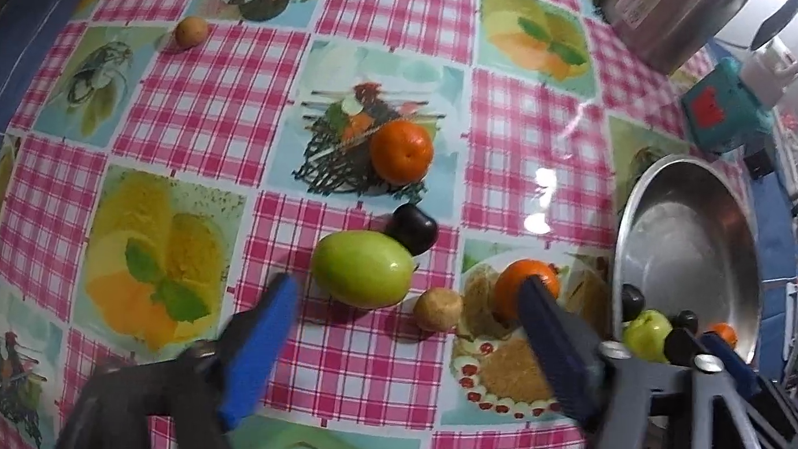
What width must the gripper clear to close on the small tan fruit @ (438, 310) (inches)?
1.0
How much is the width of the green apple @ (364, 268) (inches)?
2.0
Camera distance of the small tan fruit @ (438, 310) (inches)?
6.8
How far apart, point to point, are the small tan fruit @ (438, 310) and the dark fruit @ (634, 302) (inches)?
5.5
